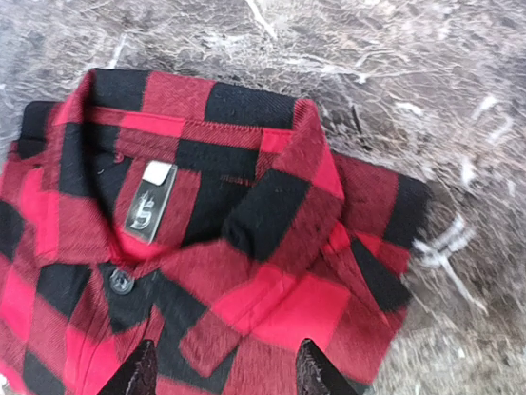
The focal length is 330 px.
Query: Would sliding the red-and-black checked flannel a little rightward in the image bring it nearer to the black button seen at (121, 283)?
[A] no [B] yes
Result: [A]
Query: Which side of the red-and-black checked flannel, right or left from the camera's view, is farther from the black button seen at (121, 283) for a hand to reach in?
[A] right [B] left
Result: [A]
